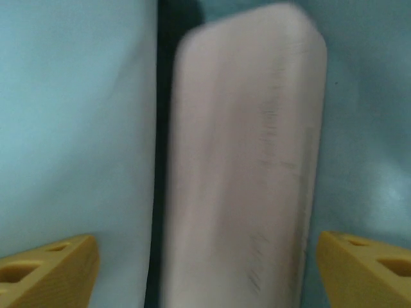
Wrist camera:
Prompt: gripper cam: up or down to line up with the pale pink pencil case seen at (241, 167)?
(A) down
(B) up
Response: (B) up

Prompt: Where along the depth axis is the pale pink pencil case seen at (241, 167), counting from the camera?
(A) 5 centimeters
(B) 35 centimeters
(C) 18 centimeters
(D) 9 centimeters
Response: (D) 9 centimeters

